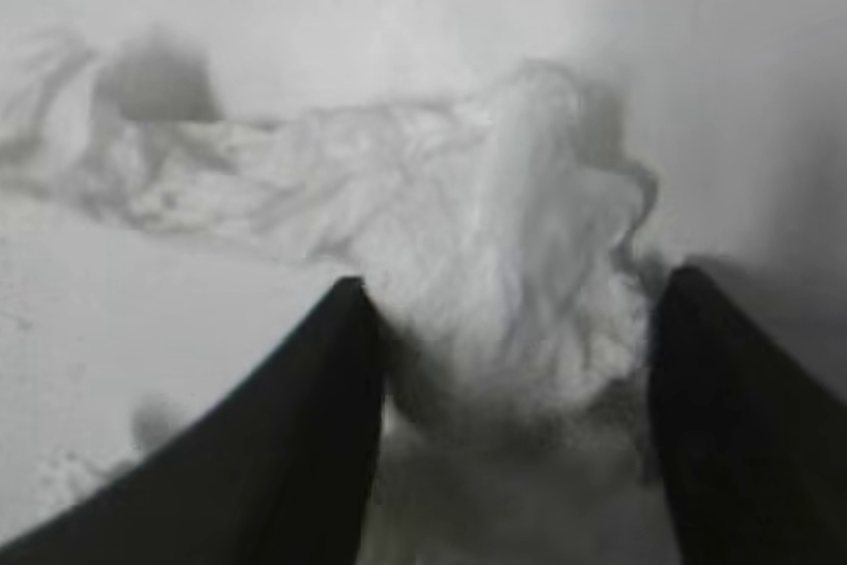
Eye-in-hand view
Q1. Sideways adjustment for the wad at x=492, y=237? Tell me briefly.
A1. 0.4cm to the left.

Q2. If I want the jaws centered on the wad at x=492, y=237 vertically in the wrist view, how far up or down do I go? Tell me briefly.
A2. Around 2.1cm up, I think.

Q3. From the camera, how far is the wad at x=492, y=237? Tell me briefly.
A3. 10.8cm, roughly.

